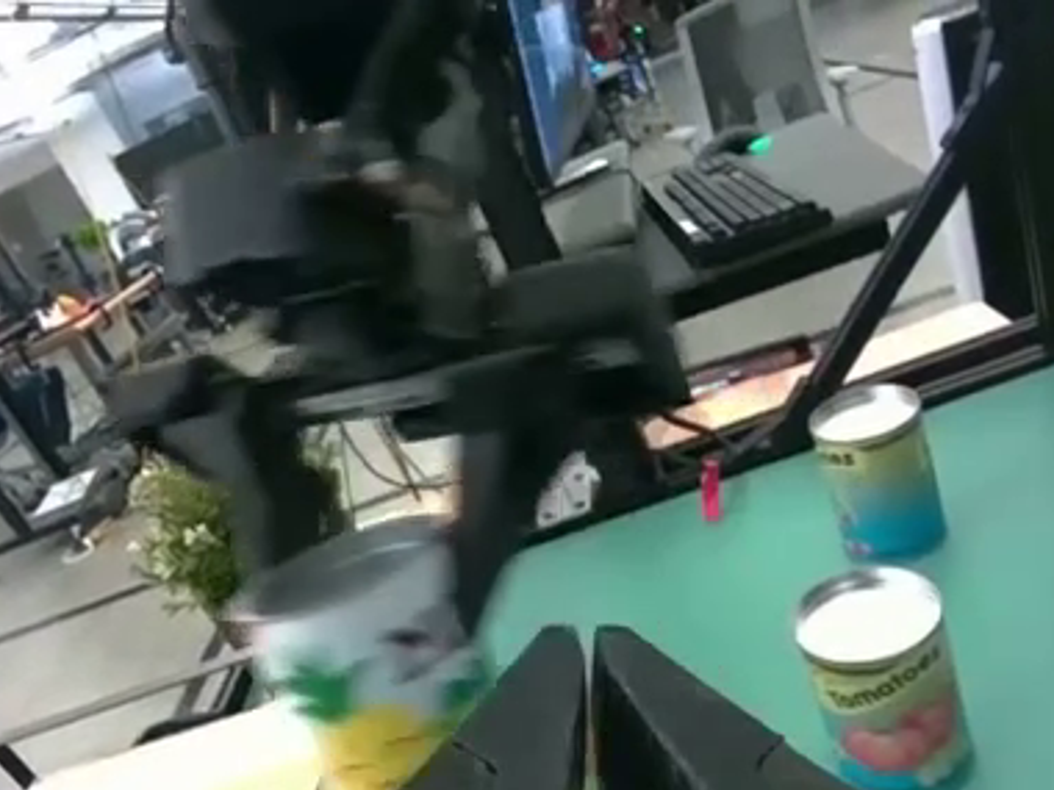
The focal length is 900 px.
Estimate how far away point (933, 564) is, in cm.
57.5
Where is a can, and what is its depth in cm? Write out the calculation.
Position in the image: (869, 627)
Endpoints: (815, 695), (954, 666)
Apparent size = sqrt((954 - 815)^2 + (695 - 666)^2) = 142 px
Actual size ≈ 6.2 cm
Depth = focal length * actual size / apparent size = 900 * 6.2 / 142 = 39.3 cm
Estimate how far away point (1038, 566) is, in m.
0.54
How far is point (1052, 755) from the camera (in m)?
0.43
